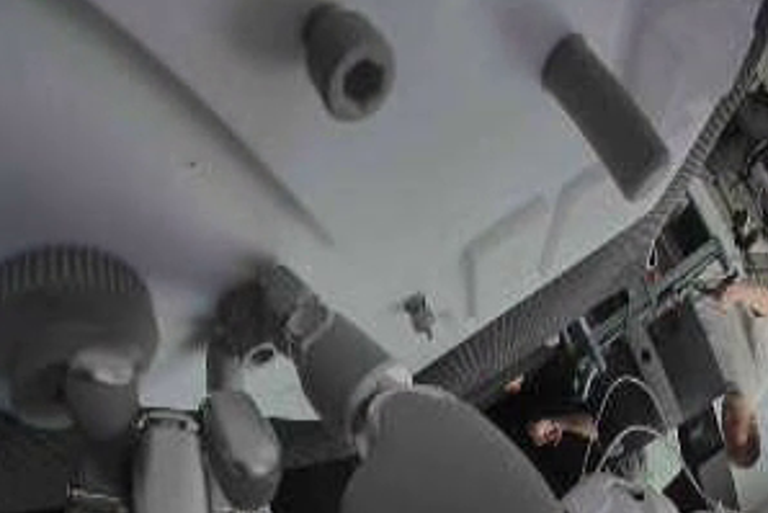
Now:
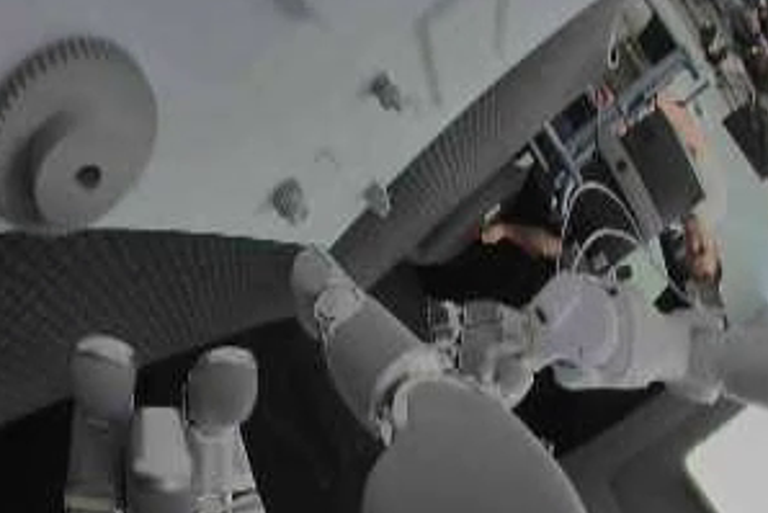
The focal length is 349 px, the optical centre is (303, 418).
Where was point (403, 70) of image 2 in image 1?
[441, 291]
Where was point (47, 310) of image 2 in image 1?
[41, 448]
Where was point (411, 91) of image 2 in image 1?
[446, 308]
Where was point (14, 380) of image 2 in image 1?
[2, 488]
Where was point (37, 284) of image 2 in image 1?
[32, 429]
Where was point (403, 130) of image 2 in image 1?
[433, 337]
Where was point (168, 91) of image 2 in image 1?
[179, 302]
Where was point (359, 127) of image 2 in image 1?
[387, 337]
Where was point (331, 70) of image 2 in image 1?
[362, 291]
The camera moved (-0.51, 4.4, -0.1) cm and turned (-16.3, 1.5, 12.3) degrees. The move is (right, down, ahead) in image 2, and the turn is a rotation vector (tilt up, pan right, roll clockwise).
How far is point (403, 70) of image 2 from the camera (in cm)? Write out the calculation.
Match in image 1: (441, 291)
Lens distortion: too large to triangulate
Depth by eye ≈ 17.2 cm
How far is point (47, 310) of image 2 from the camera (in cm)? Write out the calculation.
Match in image 1: (41, 448)
Lens distortion: too large to triangulate
Depth by eye ≈ 14.9 cm
